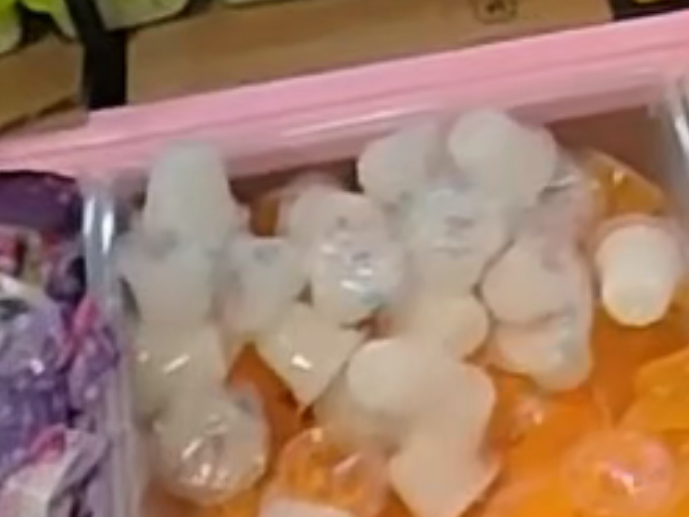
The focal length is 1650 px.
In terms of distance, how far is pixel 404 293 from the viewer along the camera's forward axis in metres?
0.694

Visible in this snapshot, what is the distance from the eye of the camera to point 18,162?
717 millimetres

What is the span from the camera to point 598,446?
697 mm

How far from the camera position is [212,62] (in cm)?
75.3

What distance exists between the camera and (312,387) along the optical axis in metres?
0.708

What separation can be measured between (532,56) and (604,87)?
0.126ft

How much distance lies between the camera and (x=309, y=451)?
2.345 feet

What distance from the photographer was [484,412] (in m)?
0.694

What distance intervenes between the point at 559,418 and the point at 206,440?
0.498ft

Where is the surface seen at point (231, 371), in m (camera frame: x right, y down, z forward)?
(-0.045, 0.046, 0.703)

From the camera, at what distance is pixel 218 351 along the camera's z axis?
699 mm

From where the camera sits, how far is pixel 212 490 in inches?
27.02

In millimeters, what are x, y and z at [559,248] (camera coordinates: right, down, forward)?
(91, -4, 692)

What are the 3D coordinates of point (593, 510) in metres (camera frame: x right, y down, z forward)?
(0.103, 0.105, 0.685)
